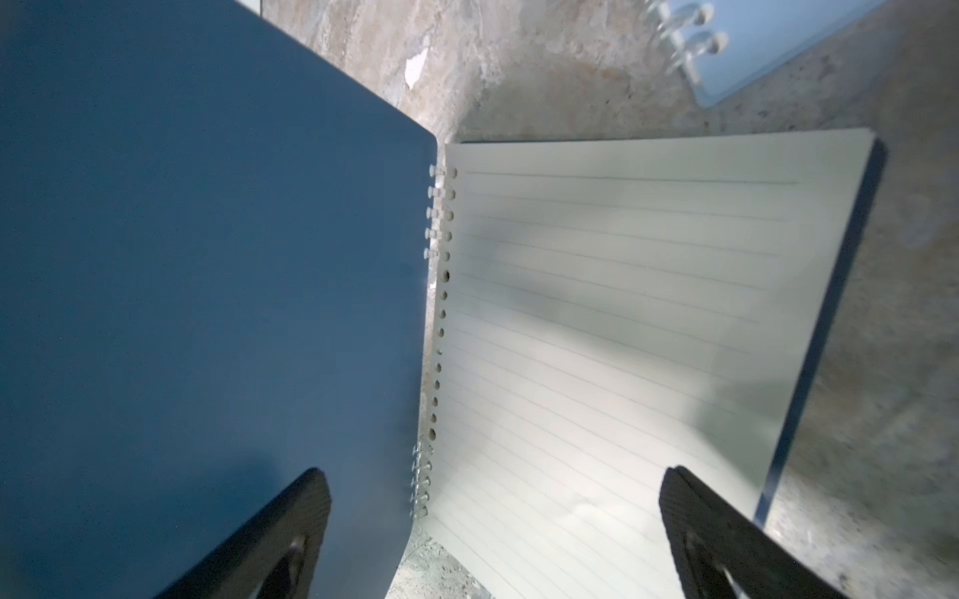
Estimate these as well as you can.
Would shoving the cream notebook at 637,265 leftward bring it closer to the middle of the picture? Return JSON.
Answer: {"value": "yes"}
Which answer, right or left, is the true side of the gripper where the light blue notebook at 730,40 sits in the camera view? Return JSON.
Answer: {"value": "right"}
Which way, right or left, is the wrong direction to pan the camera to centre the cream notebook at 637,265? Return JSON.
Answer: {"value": "left"}
